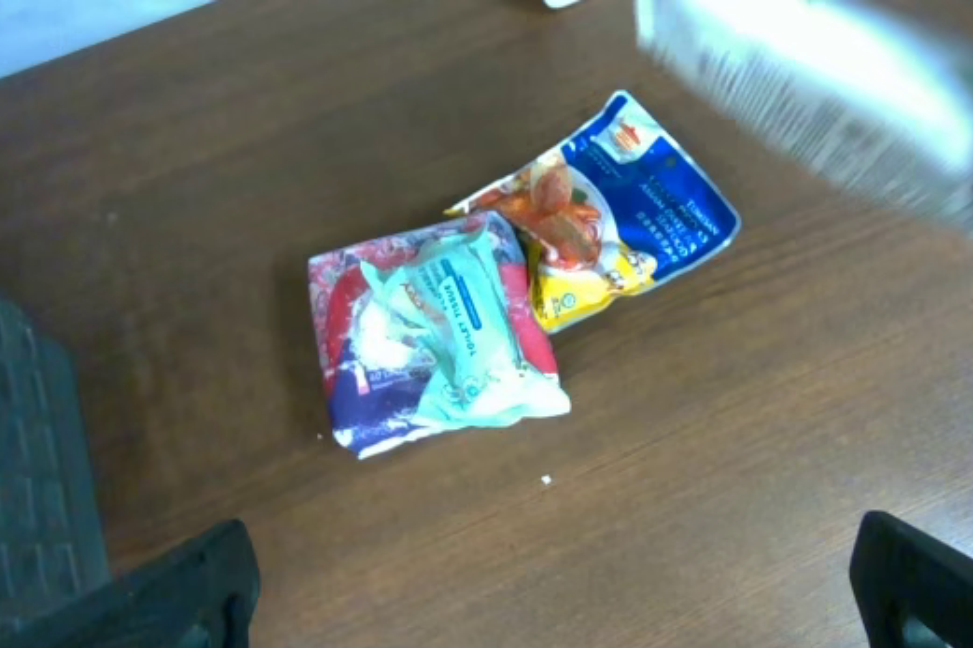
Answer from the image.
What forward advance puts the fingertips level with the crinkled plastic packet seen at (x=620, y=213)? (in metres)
The crinkled plastic packet seen at (x=620, y=213): 0.34m.
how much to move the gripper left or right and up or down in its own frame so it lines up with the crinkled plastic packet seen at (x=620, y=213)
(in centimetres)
Go 4cm to the right and 3cm down.
